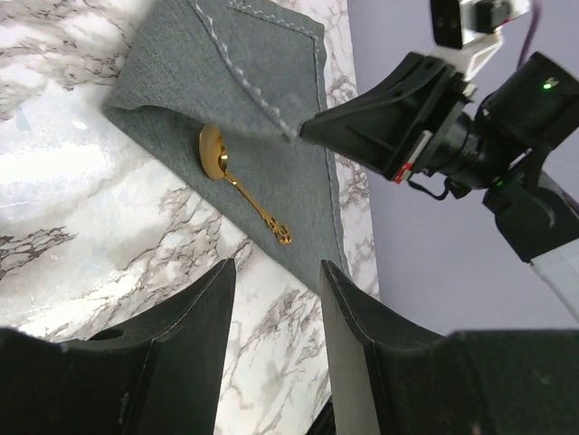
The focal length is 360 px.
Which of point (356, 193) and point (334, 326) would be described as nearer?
point (334, 326)

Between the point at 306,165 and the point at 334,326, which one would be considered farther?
the point at 306,165

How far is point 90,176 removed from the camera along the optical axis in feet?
0.827

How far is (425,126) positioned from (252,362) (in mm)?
309

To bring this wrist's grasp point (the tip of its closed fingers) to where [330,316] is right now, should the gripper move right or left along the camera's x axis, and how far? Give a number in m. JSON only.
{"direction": "right", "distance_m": 0.018}

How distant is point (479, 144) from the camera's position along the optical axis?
1.034ft

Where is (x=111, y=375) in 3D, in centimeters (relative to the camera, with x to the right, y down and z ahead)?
(-2.5, 2.1, 4.8)

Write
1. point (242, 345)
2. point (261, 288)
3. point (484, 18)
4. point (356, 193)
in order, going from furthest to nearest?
point (356, 193)
point (261, 288)
point (242, 345)
point (484, 18)

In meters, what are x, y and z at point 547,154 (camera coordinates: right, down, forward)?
(0.221, -0.058, 0.302)

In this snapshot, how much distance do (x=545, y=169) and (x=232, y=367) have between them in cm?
57.1

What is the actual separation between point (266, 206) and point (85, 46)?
23.4cm

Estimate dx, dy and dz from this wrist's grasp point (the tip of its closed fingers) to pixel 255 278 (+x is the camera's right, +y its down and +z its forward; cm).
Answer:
(-3.6, 4.7, 26.2)

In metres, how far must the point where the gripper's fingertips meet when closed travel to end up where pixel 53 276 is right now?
0.174

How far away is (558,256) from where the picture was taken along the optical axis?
31.2cm

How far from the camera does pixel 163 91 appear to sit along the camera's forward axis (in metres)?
0.281

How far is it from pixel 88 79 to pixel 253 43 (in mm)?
212

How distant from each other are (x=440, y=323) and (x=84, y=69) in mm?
754

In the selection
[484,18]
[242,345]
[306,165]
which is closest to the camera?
[484,18]

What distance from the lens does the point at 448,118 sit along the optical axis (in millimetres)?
279

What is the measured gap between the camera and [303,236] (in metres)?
0.494

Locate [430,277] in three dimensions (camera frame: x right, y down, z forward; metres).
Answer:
(0.286, 0.116, 0.731)

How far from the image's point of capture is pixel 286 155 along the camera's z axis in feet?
1.507

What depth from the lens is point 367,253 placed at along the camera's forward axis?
707mm

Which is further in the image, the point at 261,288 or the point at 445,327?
the point at 445,327

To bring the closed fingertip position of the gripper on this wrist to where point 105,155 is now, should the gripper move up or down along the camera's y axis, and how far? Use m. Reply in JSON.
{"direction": "up", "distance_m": 0.068}

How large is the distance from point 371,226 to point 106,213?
554 mm

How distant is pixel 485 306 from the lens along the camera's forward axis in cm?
69.1
